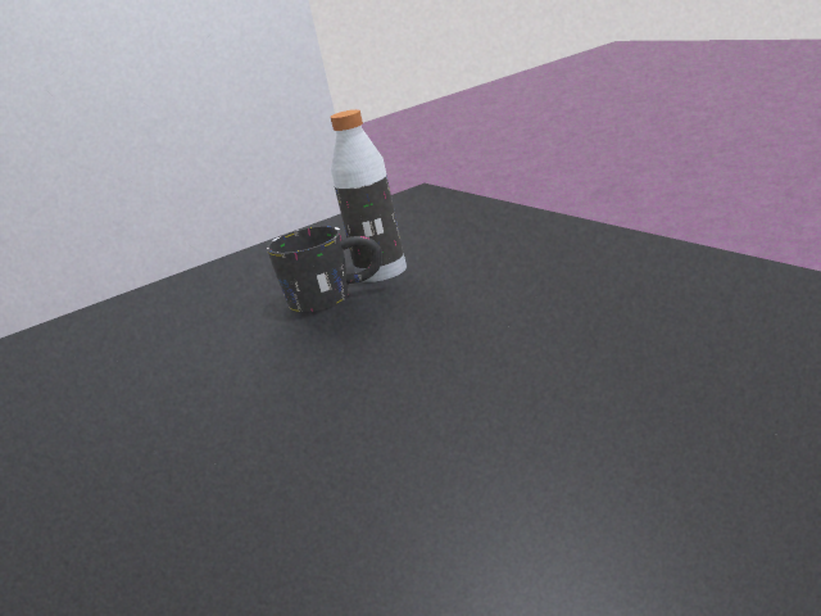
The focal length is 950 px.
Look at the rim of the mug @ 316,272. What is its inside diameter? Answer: 69mm
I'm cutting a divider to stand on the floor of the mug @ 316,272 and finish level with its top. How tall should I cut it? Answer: 59mm
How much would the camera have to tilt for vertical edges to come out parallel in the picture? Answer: 22 degrees
